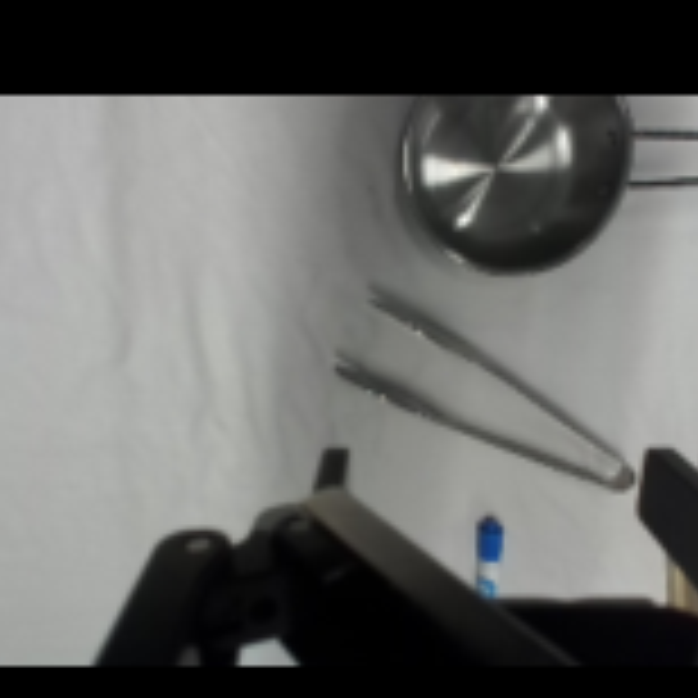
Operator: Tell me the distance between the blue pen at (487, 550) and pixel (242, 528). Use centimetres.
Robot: 18.8 cm.
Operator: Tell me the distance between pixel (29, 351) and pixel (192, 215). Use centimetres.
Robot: 14.7 cm.
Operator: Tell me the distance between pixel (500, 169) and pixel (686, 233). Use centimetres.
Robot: 14.0 cm.
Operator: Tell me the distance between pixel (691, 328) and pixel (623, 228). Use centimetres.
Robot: 9.1 cm.
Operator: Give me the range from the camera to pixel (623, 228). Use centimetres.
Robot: 37.0 cm.
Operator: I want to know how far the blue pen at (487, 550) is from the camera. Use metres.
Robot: 0.406 m.
